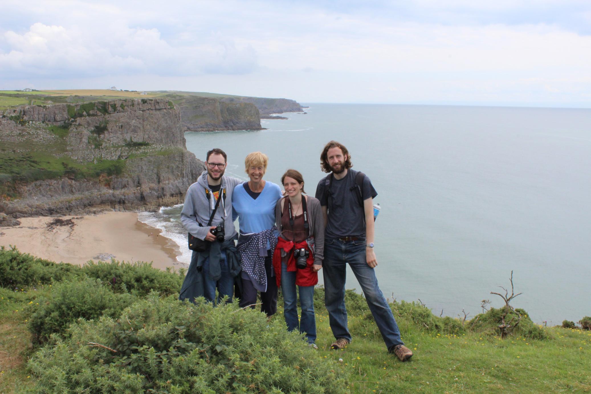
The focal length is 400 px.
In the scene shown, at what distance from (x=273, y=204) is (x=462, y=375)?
2835 millimetres

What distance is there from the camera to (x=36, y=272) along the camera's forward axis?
8.31m

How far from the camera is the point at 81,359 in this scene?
8.32ft

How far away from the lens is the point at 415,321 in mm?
6844

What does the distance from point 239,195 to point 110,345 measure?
2293 millimetres

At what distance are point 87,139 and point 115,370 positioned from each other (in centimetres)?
4417

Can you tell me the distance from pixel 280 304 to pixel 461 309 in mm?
13754

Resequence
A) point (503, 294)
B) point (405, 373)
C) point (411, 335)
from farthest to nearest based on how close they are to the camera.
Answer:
point (503, 294)
point (411, 335)
point (405, 373)

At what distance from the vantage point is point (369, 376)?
13.8ft

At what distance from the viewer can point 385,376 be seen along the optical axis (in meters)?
4.24

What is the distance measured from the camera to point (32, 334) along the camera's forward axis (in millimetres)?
5113

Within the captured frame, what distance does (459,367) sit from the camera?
4.63m

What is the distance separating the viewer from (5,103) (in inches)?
1673

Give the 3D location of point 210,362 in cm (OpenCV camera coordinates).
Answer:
(-57, 110, 266)

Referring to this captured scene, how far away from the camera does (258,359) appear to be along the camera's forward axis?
270cm

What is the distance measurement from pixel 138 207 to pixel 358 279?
37608mm

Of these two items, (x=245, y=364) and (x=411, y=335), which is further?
(x=411, y=335)

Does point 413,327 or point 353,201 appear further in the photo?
point 413,327

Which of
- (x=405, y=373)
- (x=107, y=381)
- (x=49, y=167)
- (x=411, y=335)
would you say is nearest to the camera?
(x=107, y=381)

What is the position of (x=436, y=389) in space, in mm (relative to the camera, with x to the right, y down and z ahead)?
(1436, 1947, 4035)

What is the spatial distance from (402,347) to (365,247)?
1.30m

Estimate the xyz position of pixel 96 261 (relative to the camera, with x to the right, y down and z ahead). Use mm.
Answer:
(-12593, 4060, 25125)
